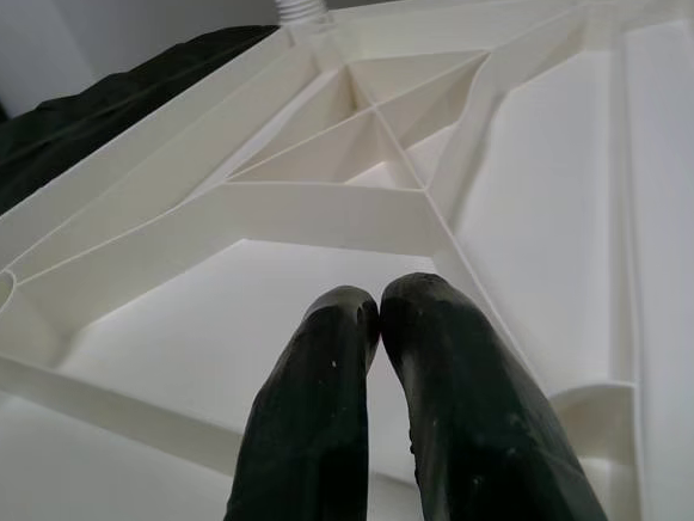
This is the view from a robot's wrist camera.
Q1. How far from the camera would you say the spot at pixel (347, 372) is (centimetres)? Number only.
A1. 6.8

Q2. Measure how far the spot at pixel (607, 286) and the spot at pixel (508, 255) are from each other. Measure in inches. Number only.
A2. 1.3

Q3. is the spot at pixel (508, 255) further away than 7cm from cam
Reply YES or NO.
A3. YES

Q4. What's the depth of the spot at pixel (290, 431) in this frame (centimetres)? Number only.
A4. 6.1

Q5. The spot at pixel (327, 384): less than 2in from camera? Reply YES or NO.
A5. NO

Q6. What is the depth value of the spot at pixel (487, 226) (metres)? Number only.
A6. 0.182

